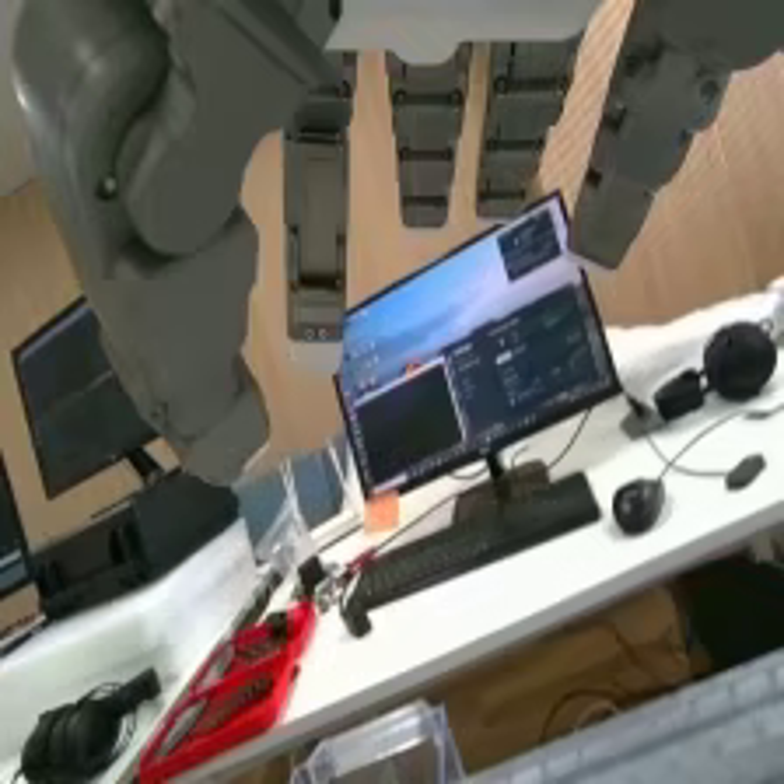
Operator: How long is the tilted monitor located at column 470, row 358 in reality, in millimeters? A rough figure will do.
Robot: 527 millimeters
